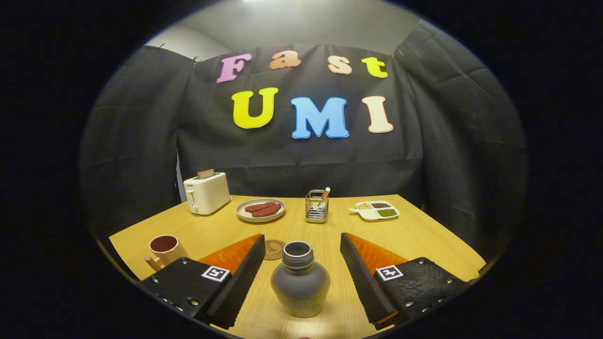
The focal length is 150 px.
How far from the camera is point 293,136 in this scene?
828mm

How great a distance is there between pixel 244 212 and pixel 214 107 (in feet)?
2.94

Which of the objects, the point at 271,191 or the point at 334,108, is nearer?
the point at 334,108

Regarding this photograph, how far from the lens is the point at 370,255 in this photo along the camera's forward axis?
0.318 ft

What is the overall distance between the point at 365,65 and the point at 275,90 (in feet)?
2.11

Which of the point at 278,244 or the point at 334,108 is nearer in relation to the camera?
the point at 278,244

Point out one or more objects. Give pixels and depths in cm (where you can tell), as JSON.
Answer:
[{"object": "wooden table", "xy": [424, 240], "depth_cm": 28.0}, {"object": "small round brown coaster", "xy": [273, 249], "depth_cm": 33.5}, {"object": "white toaster", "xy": [206, 192], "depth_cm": 53.1}, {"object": "wire holder", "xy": [316, 205]}, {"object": "beige cup", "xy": [165, 249]}, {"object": "divided white dish", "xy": [375, 210], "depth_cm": 49.0}]

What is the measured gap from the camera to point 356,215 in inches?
19.53

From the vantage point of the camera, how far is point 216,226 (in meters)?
0.44

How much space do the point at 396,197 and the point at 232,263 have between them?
716 millimetres

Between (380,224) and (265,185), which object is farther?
(265,185)

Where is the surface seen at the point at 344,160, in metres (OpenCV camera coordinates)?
(0.209, -0.095, 0.802)

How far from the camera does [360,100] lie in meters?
0.75

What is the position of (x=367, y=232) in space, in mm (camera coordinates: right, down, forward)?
(178, 185, 386)

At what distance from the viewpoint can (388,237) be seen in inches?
13.48

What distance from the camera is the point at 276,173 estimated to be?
865 mm

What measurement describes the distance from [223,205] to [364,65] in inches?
49.75

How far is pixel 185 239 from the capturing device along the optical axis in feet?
1.09
